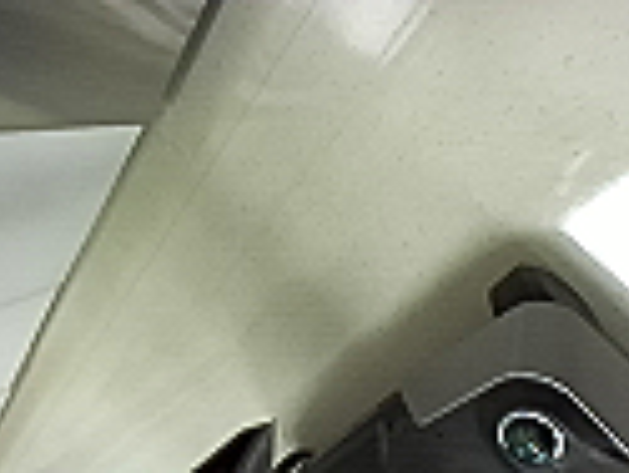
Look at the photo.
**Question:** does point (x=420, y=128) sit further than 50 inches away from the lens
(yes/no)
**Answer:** No

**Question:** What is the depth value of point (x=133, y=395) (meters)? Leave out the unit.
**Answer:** 1.216

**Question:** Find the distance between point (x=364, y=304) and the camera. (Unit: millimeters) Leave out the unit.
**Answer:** 784

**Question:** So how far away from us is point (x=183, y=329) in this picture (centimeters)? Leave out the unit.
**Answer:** 103.6

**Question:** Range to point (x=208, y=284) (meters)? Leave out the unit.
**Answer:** 0.956

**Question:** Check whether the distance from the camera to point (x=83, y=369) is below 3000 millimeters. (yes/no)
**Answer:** Yes

